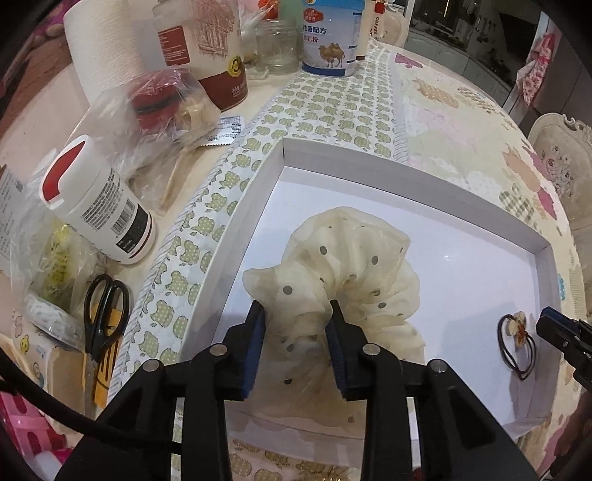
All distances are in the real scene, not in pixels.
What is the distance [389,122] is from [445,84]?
1.236 ft

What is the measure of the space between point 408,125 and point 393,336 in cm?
27.2

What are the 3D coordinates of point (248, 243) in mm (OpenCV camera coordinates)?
(-35, -4, 166)

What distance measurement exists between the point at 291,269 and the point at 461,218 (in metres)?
0.188

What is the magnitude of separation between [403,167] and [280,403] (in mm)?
197

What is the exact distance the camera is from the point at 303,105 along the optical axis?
0.255 m

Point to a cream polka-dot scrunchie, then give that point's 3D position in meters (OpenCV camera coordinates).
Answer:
(344, 281), at (0.023, 0.016, 0.106)

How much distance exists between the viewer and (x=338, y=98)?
26.7cm

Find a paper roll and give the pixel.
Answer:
(100, 41)

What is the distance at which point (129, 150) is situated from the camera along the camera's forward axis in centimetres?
16.0

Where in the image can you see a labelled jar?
(211, 48)

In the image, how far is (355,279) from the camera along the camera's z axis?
0.106 metres

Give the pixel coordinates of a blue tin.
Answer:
(329, 37)

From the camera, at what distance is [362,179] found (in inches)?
7.40

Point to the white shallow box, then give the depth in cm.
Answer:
(414, 174), 16.7 cm

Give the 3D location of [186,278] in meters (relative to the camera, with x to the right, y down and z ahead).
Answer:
(-0.082, 0.022, 0.155)

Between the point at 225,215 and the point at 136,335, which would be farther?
the point at 225,215

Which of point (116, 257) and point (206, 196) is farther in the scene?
point (206, 196)

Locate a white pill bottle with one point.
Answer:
(96, 207)

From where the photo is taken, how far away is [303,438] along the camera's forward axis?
11.0 centimetres

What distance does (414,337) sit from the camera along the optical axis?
109 millimetres

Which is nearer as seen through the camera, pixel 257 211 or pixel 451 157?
pixel 257 211

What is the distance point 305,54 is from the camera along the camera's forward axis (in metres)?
0.287
